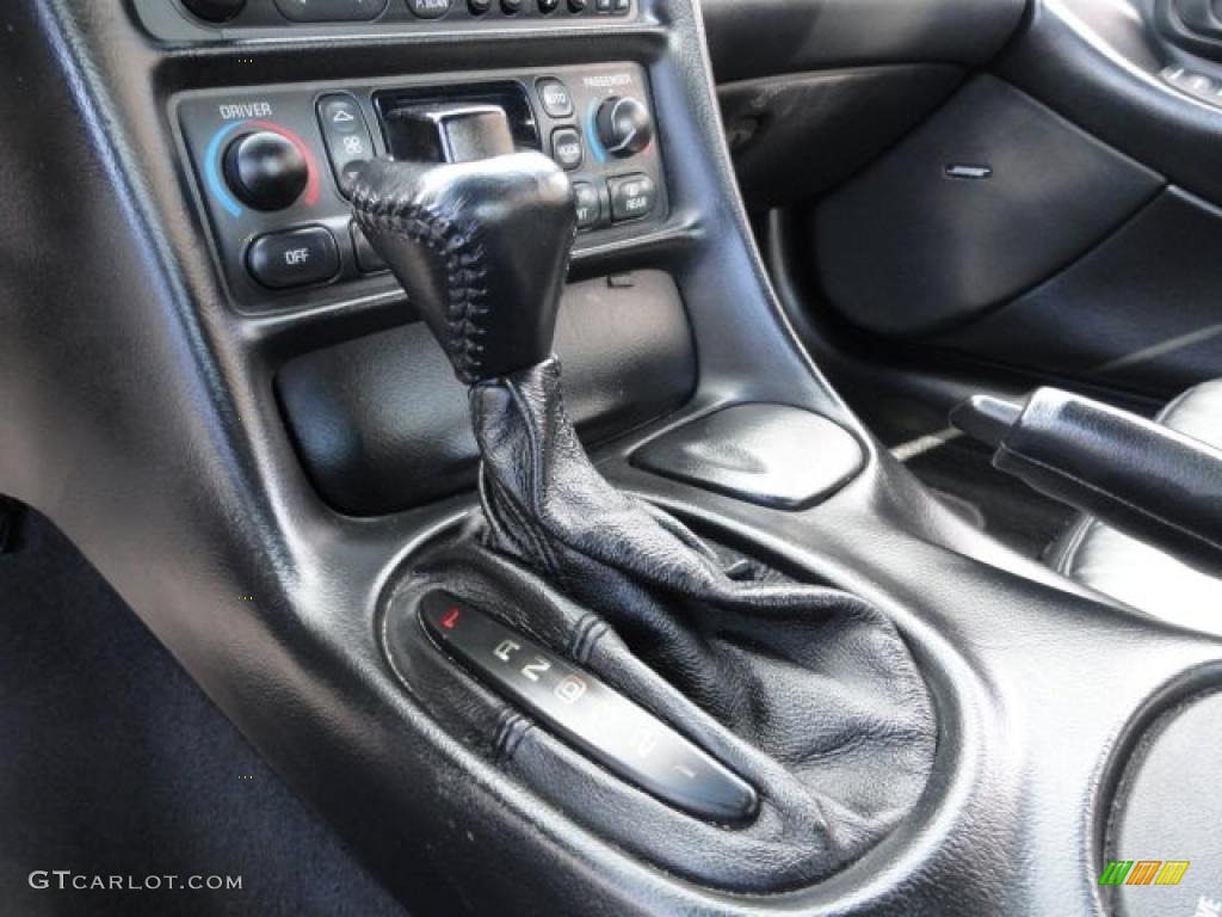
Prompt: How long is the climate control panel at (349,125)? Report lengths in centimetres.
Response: 17.3

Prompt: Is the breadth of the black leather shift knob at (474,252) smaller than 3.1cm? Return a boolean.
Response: false

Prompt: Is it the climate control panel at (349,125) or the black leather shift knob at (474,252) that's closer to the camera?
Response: black leather shift knob

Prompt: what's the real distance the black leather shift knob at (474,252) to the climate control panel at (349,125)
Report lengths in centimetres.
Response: 13.9

